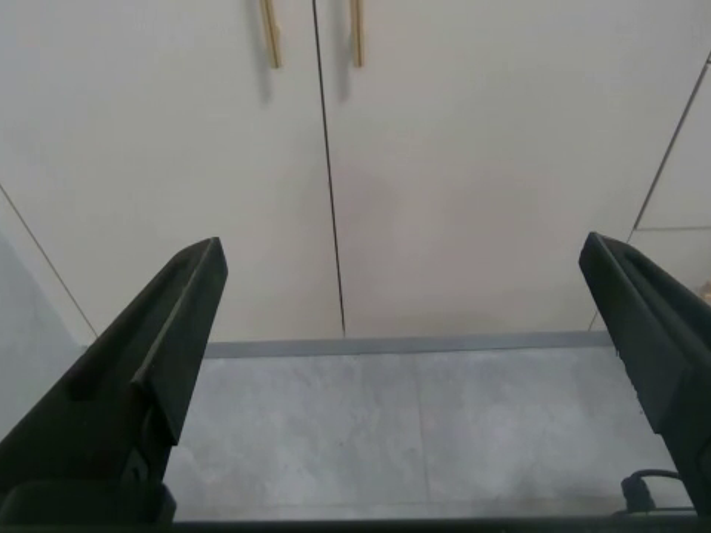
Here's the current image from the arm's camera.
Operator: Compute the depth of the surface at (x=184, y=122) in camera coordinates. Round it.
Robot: 0.54 meters
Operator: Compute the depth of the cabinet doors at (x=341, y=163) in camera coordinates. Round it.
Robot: 0.58 meters
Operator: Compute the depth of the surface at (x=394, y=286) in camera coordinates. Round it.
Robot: 0.72 meters
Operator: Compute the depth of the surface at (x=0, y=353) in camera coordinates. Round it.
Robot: 0.65 meters
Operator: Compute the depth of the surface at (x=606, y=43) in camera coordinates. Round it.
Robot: 0.49 meters
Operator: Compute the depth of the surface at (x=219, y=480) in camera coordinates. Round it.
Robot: 0.75 meters
